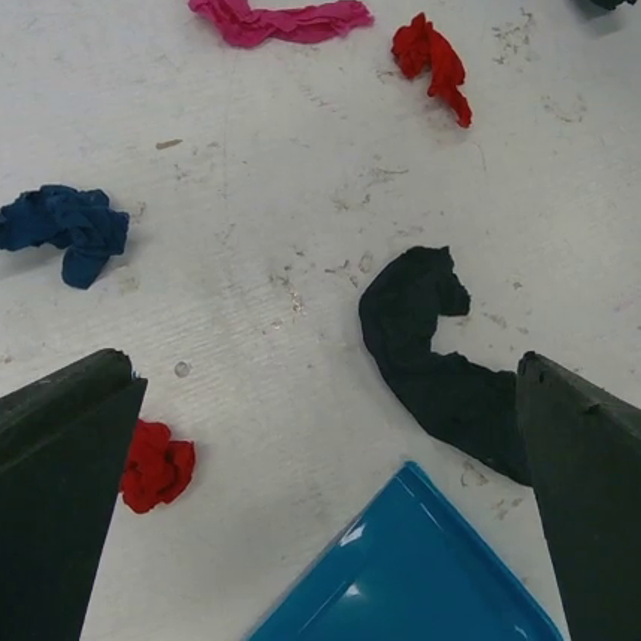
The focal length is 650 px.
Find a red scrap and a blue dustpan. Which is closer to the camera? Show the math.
Red scrap: pixel (420, 47), depth ≈ 32.4 cm
Blue dustpan: pixel (407, 580), depth ≈ 28.6 cm
Depths: 28.6 < 32.4
Answer: blue dustpan
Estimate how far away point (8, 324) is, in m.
0.290
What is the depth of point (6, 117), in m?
0.309
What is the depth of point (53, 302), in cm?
29.4
